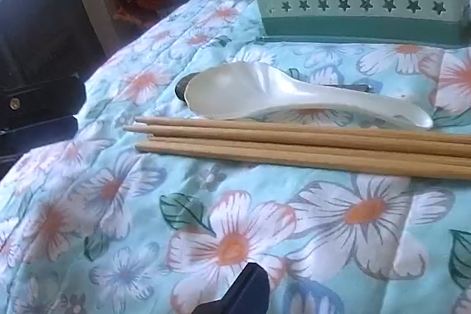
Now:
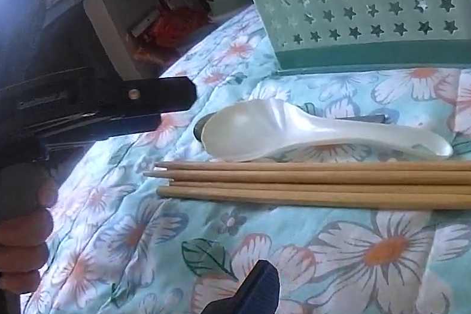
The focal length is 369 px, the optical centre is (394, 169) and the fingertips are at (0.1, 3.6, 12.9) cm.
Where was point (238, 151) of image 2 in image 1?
[220, 110]
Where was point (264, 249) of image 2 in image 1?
[244, 205]
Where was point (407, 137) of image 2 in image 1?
[390, 107]
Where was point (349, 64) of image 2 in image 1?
[335, 35]
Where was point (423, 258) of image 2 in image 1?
[401, 220]
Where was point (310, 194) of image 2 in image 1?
[292, 154]
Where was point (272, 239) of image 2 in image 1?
[252, 196]
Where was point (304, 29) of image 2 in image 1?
out of view
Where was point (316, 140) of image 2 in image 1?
[299, 104]
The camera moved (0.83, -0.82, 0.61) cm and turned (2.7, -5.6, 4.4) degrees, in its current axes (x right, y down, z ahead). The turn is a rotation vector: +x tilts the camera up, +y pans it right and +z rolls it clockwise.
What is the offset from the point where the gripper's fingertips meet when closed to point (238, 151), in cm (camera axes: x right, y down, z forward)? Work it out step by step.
Match in image 1: (220, 110)
Lens distortion: too large to triangulate
Estimated depth ≈ 22.3 cm
Right of the camera ≈ -10.1 cm
Down from the camera ≈ -1.1 cm
Offset = (right, down, depth) − fingertips = (-10.1, -1.1, 22.3) − (0.1, 3.6, 12.9) = (-10.2, -4.7, 9.4) cm
Is that point where the fingertips would close? no
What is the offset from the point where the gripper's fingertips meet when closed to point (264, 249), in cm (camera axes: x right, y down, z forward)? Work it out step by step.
Match in image 1: (244, 205)
Lens distortion: noticeable, but triangulation still works here
With the camera's turn undone = (244, 205) rotated by (-2.7, 5.6, -4.4) degrees = (287, 231)
Shift in x = 287 − 264 = 23 px
Pixels from centre = 287 − 394 = -107 px
Depth = (focal length × move right − pixels from centre × move ahead) ÷ shift = (369 × 0.83 − (-107) × 0.61) ÷ 23 = (306.27 − (-65.27)) ÷ 23 = 371.54 ÷ 23 = 16.2 cm
Right of the camera ≈ -6.0 cm
Down from the camera ≈ 3.7 cm
Offset = (right, down, depth) − fingertips = (-6.0, 3.7, 16.2) − (0.1, 3.6, 12.9) = (-6.1, 0.1, 3.3) cm
Is that point where the fingertips would close? no
